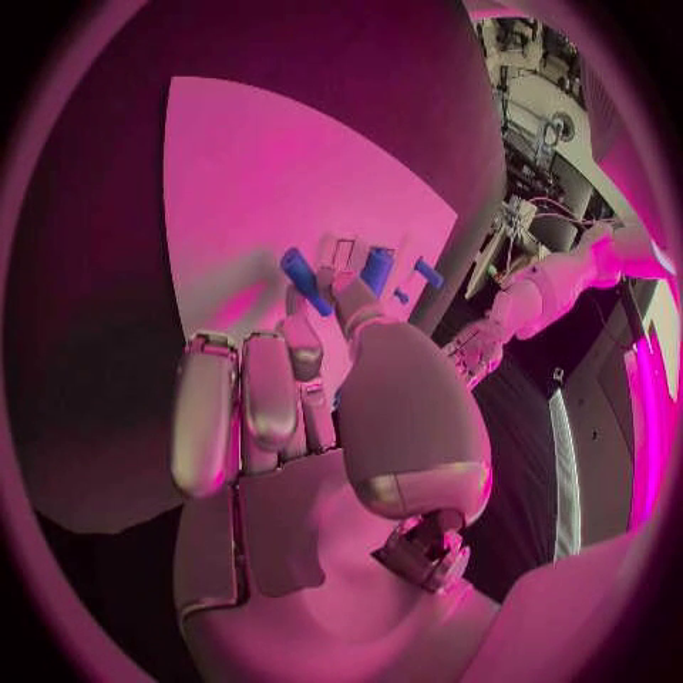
Are the camera and pixel x=377, y=263 more than 80 millimeters apart? Write 1 for yes and 0 for no.
1
Locate any block and estimate the distance from the camera (millimeters).
x=377, y=268, 166 millimeters
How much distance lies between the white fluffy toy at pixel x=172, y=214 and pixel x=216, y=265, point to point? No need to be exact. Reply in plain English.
I can't answer that: there isn't a white fluffy toy in the photo.
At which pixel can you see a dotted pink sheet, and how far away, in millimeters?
The camera can't see the dotted pink sheet from here.
